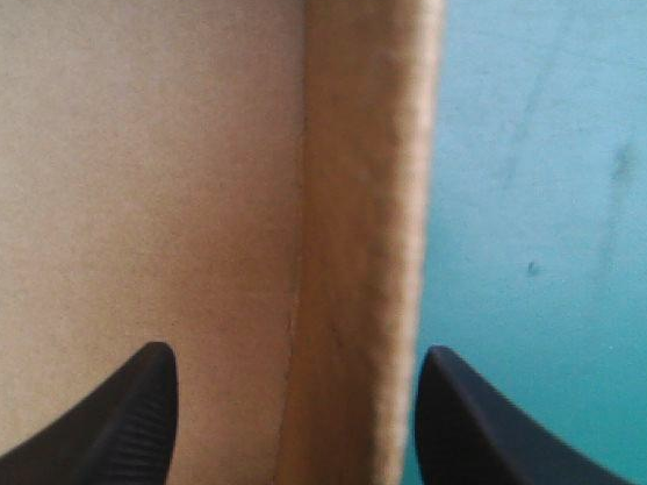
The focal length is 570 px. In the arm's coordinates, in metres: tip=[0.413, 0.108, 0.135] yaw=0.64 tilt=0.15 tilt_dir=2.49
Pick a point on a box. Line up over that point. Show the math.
Box: at (185, 165)
Spot straight below the gripper: (302, 312)
Gap right in the picture ≈ -0.034 m
Gap up in the picture ≈ 0.041 m
Picture right, in the arm's axes = (cos(yaw), sin(yaw)) = (cos(0.64), sin(0.64)) = (0.802, 0.597)
Picture up, in the arm's axes = (-sin(yaw), cos(yaw)) = (-0.597, 0.802)
Move = gap right * picture right + gap up * picture up = -0.034 * (0.802, 0.597) + 0.041 * (-0.597, 0.802) = (-0.052, 0.013) m
Target = tip + move = (0.413, 0.108) + (-0.052, 0.013) = (0.361, 0.121) m
Length of the move = sqrt((-0.052)^2 + 0.013^2) = 0.054 m
Lined up before moving (within 0.02 m)? 0.054 >= 0.02, so no
